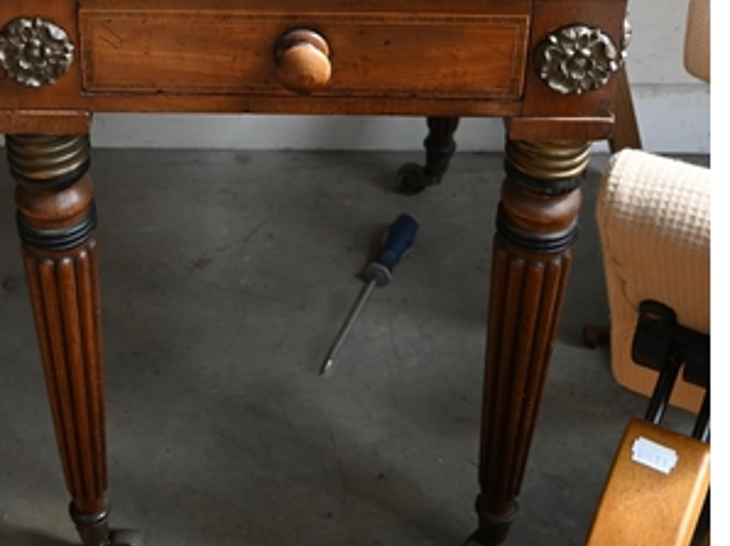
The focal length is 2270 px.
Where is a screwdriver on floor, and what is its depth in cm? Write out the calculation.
Position in the image: (376, 275)
Edges: (319, 375), (412, 216)
Size in the image = √((412 - 319)² + (375 - 216)²) = 184 px
Real size ≈ 19.3 cm
Distance from the camera = focal length × real size / size in the image = 2270 × 19.3 / 184 = 238.1 cm
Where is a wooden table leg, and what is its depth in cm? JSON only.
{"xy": [67, 321], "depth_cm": 182.7}
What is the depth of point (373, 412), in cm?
220.0
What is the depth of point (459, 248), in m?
2.440
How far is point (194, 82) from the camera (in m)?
1.706
